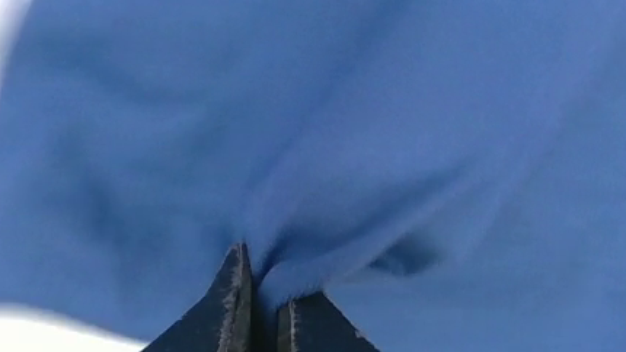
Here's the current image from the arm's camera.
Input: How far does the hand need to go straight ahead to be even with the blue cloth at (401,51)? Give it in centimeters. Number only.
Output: 7.4
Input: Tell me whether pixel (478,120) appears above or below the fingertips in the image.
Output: above
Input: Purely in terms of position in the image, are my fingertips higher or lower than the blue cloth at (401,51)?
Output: lower
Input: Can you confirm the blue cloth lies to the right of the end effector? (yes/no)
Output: yes
